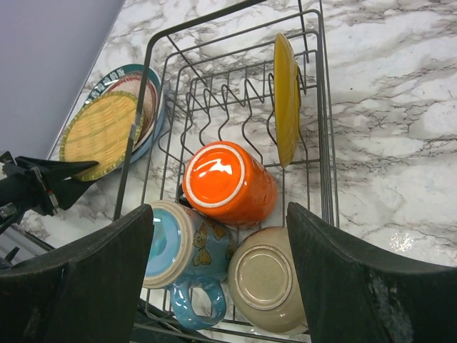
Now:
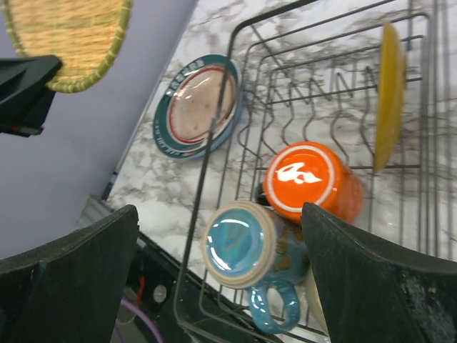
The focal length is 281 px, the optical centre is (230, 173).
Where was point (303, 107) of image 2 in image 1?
[222, 114]
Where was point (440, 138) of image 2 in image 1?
[335, 136]
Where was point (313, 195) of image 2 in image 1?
[226, 190]
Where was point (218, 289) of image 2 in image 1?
[146, 299]
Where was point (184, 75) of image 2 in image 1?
[105, 84]
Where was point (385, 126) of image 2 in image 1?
[284, 123]
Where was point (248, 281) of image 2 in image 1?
[167, 279]
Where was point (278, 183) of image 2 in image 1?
[195, 181]
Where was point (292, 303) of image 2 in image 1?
[218, 298]
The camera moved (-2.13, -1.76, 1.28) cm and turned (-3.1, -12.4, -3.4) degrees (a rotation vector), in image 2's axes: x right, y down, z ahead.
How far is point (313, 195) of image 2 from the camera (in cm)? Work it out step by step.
Match in image 1: (226, 190)
Lens distortion: small
Corrected for the turn = (226, 190) rotated by (3.1, 12.4, 3.4) degrees = (287, 176)
Shift in x = 287 − 313 = -26 px
Pixels from centre = 287 − 230 = 57 px
Depth = (focal length × move right − pixels from centre × move ahead) ÷ shift = (281 × (-2.13) − 57 × 1.28) ÷ (-26) = (-598.53 − 72.96) ÷ (-26) = -671.49 ÷ (-26) = 25.8 cm
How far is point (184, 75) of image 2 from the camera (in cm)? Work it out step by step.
Match in image 1: (105, 84)
Lens distortion: small
Corrected for the turn = (105, 84) rotated by (3.1, 12.4, 3.4) degrees = (176, 68)
Shift in x = 176 − 184 = -8 px, too small to triangulate
Estimated depth ≈ 57.0 cm
